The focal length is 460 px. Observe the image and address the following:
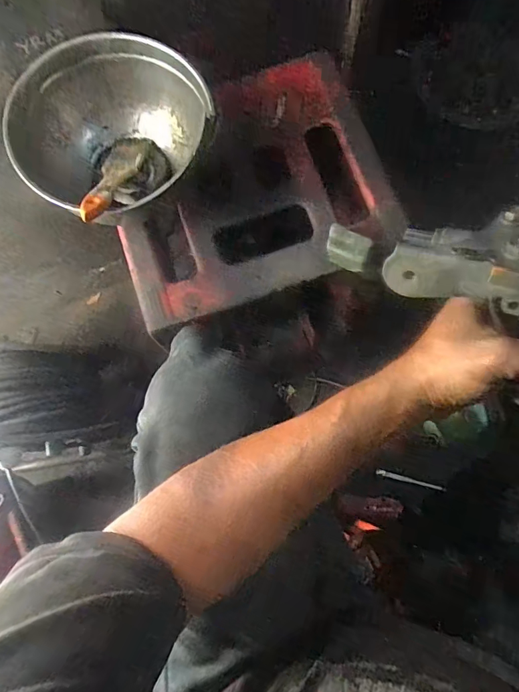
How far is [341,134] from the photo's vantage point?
52.6 cm

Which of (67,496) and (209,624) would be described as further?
(67,496)

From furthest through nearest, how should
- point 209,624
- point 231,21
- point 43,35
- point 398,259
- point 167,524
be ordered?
point 231,21
point 43,35
point 209,624
point 167,524
point 398,259

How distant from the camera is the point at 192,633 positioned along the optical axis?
0.386 meters

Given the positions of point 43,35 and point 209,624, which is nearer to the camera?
point 209,624

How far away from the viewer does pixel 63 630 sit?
0.229 metres

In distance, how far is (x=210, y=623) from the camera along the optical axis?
1.259ft

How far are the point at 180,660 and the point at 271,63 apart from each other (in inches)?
23.98

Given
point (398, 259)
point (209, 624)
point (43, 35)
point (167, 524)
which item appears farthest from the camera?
point (43, 35)

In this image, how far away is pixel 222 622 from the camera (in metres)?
0.382

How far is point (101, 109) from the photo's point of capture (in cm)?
49.2

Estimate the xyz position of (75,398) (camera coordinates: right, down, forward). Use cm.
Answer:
(-30.1, 8.6, 75.7)

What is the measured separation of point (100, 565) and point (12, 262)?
0.676 meters

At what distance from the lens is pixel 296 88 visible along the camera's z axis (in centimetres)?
53.0

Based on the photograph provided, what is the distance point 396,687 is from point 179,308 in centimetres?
36.3

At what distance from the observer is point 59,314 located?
36.15 inches

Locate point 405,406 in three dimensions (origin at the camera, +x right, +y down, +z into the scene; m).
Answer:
(0.099, 0.041, 0.314)

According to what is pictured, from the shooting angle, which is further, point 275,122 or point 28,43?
point 275,122

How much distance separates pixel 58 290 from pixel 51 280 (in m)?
0.026

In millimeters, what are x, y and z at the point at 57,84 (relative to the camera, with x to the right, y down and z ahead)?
(-200, -258, 456)

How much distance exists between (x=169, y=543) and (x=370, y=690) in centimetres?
16.9

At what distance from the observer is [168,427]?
37.3cm

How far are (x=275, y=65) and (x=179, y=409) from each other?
0.416m
